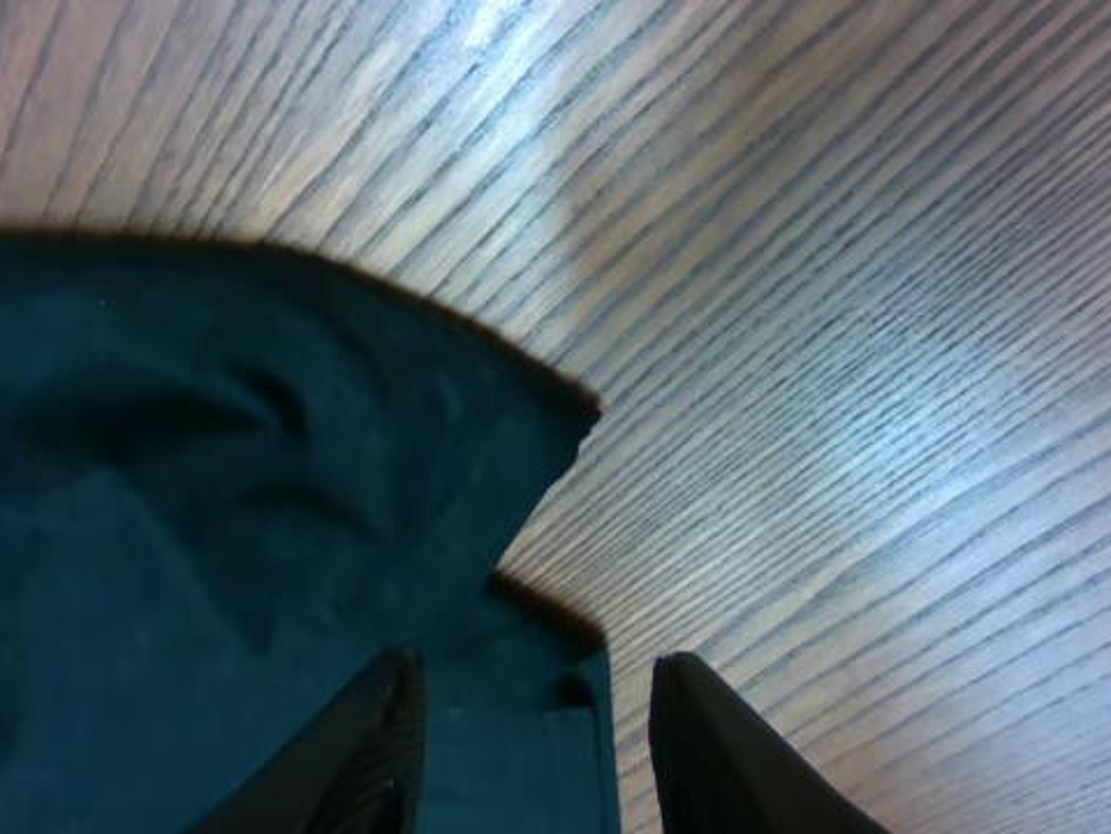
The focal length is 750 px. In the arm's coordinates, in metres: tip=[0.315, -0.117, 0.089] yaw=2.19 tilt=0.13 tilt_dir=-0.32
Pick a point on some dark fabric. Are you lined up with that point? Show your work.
Dark fabric: pixel (179, 464)
Spot straight below the gripper: (579, 364)
Error right in the picture ≈ -0.109 m
Error up in the picture ≈ -0.036 m
Picture right, in the arm's axes = (cos(yaw), sin(yaw)) = (cos(2.19), sin(2.19)) = (-0.580, 0.814)
Picture up, in the arm's axes = (-sin(yaw), cos(yaw)) = (-0.814, -0.580)
Move = error right × picture right + error up × picture up = -0.109 × (-0.580, 0.814) + (-0.036) × (-0.814, -0.580) = (0.093, -0.068) m
New position = tip + move = (0.315, -0.117) + (0.093, -0.068) = (0.408, -0.185) m
Length of the move = √(0.093² + (-0.068)²) = 0.115 m
Lined up (within 0.02 m)? 0.115 ≥ 0.02, so no
